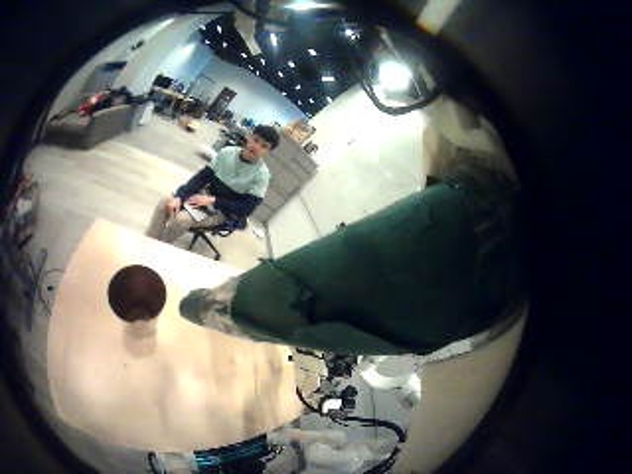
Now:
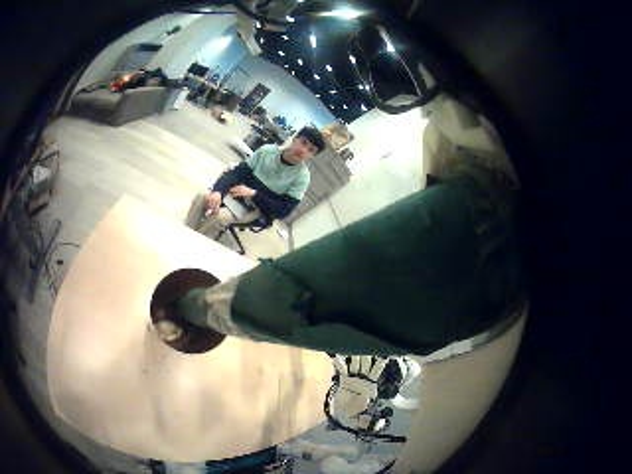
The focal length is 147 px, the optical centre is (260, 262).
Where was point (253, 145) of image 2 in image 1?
[220, 149]
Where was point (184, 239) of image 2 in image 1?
[150, 250]
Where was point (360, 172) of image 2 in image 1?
[327, 163]
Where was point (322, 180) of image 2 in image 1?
[290, 175]
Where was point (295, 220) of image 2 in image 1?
[270, 218]
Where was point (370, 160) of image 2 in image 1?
[335, 150]
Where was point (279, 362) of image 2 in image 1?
[251, 352]
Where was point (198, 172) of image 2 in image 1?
[167, 184]
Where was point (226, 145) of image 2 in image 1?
[194, 153]
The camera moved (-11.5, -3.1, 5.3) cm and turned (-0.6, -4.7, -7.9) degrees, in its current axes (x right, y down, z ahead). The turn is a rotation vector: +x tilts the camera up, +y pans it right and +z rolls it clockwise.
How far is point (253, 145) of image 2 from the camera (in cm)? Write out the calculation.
In image 1: (220, 149)
Lens distortion: too large to triangulate
Depth by eye ≈ 294.7 cm
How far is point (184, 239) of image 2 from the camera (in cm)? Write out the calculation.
In image 1: (150, 250)
Lens distortion: too large to triangulate
Depth by eye ≈ 46.2 cm
